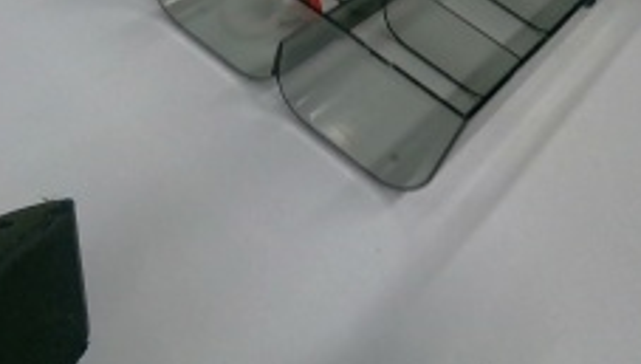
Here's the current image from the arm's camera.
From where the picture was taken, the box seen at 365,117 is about 18 cm away.
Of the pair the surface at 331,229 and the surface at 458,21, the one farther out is the surface at 458,21.
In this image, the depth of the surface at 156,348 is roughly 16 cm.
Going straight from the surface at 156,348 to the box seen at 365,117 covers 9 cm.
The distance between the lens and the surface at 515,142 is 23 cm.
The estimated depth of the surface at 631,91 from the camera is 26 cm.
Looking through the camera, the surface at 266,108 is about 21 cm away.
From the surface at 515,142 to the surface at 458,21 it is 5 cm.
